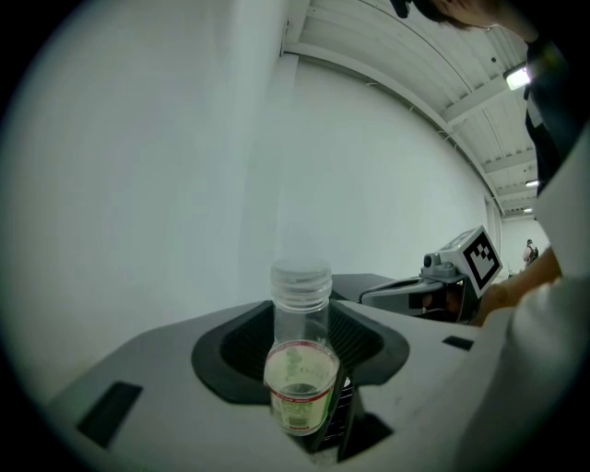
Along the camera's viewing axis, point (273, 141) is 595 millimetres out.
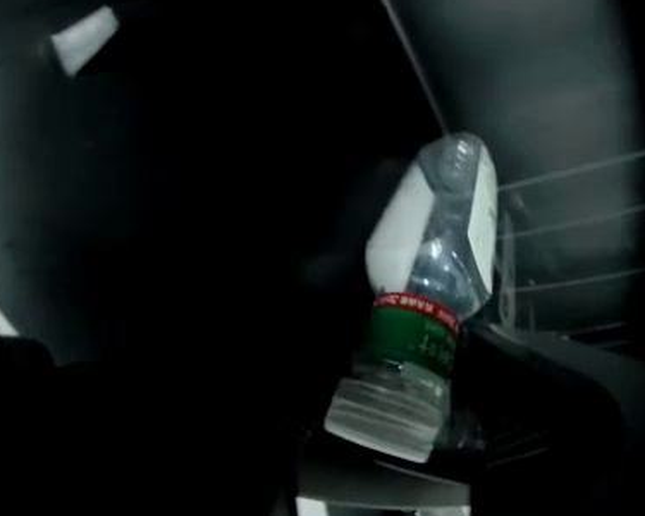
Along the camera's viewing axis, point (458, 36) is 160 millimetres out.
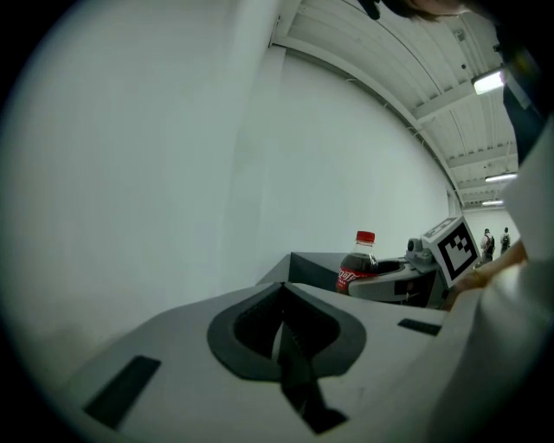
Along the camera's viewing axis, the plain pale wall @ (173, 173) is 427 millimetres out.
